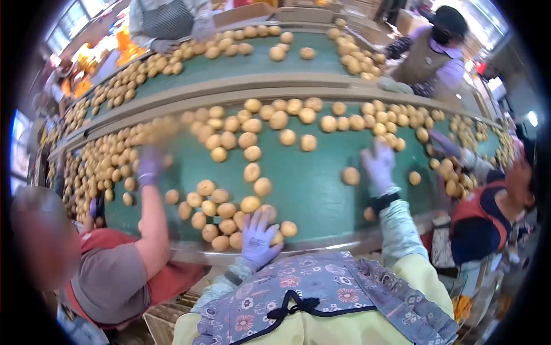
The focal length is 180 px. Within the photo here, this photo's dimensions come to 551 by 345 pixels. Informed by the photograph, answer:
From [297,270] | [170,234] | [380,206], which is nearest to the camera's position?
[297,270]

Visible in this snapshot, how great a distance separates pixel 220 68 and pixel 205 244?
2.504ft

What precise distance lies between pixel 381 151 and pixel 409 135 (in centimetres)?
31.3

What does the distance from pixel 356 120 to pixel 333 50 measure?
1.407ft

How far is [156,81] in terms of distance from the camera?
69.4cm

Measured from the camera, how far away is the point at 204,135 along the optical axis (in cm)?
59.4

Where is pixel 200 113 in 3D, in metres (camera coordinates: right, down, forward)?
(-0.309, -0.211, 0.602)

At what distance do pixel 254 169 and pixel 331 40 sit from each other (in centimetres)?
78.3

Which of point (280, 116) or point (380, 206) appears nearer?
point (380, 206)

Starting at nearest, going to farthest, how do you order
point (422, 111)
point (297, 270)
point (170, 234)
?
1. point (297, 270)
2. point (170, 234)
3. point (422, 111)

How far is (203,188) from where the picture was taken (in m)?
0.532

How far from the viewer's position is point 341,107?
0.610 metres

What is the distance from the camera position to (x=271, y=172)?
1.955 feet

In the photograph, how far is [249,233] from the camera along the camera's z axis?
0.466 metres

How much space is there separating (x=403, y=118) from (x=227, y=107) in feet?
2.443

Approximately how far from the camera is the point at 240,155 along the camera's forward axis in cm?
60.8

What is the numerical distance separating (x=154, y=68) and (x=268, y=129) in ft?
2.596

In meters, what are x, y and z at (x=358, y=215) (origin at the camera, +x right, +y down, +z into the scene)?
(0.263, 0.159, 0.547)

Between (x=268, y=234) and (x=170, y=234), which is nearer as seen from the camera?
(x=268, y=234)

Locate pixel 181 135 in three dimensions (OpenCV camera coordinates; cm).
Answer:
(-38.4, -12.9, 59.0)

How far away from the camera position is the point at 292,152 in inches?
23.67

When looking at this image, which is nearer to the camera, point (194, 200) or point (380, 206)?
point (380, 206)

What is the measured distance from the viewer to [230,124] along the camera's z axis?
23.10 inches
